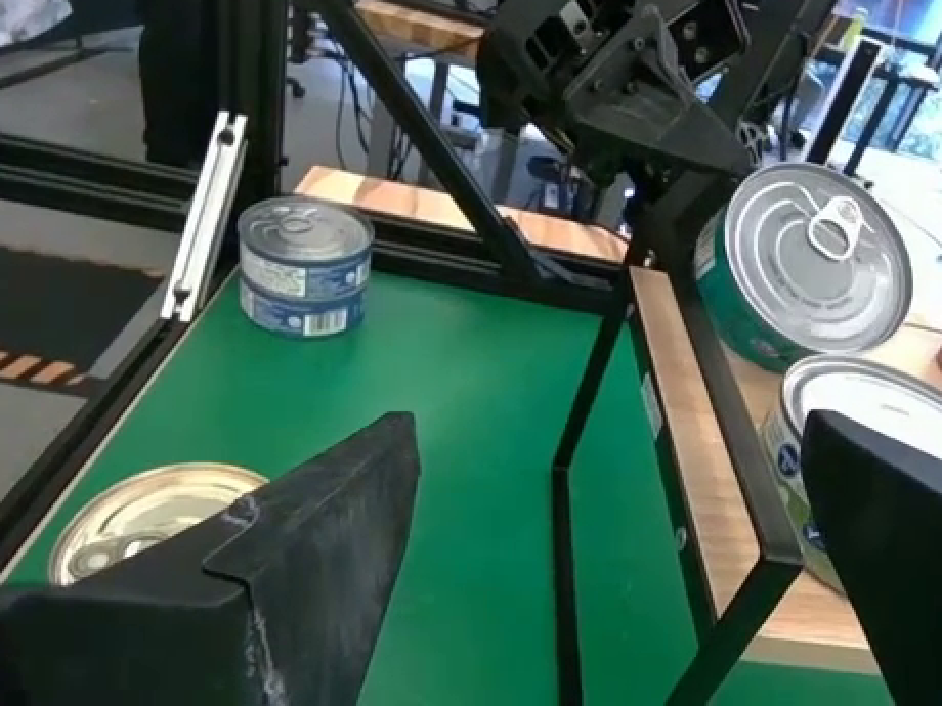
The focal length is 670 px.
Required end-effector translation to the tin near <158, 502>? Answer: Left by 17.7 cm / down by 10.6 cm / forward by 13.4 cm
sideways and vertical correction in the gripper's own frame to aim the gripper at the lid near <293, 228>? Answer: Left by 19.0 cm / down by 3.6 cm
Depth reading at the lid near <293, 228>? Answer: Roughly 44.3 cm
